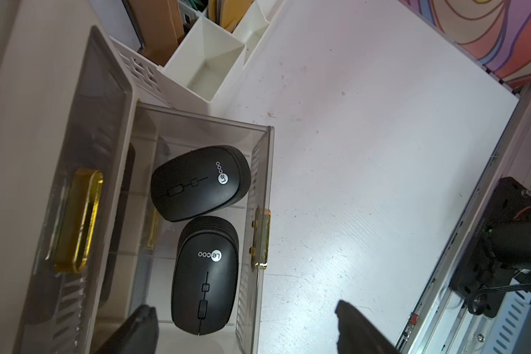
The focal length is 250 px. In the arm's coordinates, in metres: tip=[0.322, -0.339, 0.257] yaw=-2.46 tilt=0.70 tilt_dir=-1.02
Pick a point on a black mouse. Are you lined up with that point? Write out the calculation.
Black mouse: at (207, 255)
Going straight down, the gripper lands at: (227, 273)
Offset right in the picture ≈ -0.020 m
Offset up in the picture ≈ 0.015 m
Picture right, in the arm's axes = (cos(yaw), sin(yaw)) = (cos(-2.46), sin(-2.46)) = (-0.777, -0.630)
Picture up, in the arm's axes = (-sin(yaw), cos(yaw)) = (0.630, -0.777)
Move = offset right * picture right + offset up * picture up = -0.020 * (-0.777, -0.630) + 0.015 * (0.630, -0.777) = (0.025, 0.001) m
Goal = tip + move = (0.322, -0.339) + (0.025, 0.001) = (0.347, -0.338) m
Distance to move = sqrt(0.025^2 + 0.001^2) = 0.025 m
Lined up (within 0.02 m)? 0.025 >= 0.02, so no
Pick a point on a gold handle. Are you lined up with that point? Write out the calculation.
Gold handle: at (86, 188)
Going straight down, the gripper lands at: (227, 273)
Offset right in the picture ≈ -0.080 m
Offset up in the picture ≈ 0.053 m
Picture right, in the arm's axes = (cos(yaw), sin(yaw)) = (cos(-2.46), sin(-2.46)) = (-0.777, -0.630)
Picture up, in the arm's axes = (-sin(yaw), cos(yaw)) = (0.630, -0.777)
Move = offset right * picture right + offset up * picture up = -0.080 * (-0.777, -0.630) + 0.053 * (0.630, -0.777) = (0.096, 0.009) m
Goal = tip + move = (0.322, -0.339) + (0.096, 0.009) = (0.418, -0.330) m
Distance to move = sqrt(0.096^2 + 0.009^2) = 0.096 m
Lined up (within 0.02 m)? 0.096 >= 0.02, so no
